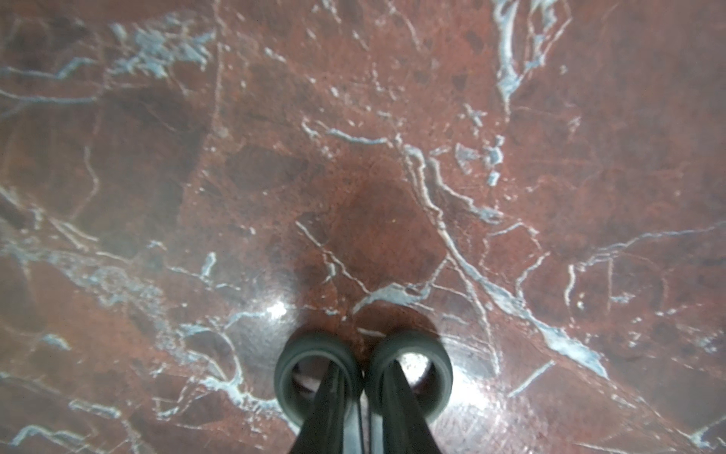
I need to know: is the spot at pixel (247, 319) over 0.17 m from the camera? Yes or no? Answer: no
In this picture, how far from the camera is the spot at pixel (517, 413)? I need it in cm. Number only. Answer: 10.2
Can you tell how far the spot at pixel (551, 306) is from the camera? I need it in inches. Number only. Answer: 3.7
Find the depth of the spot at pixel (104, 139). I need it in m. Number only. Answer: 0.080
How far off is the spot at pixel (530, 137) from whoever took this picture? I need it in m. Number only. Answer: 0.082
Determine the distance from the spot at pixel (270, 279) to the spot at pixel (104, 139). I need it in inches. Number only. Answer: 2.6
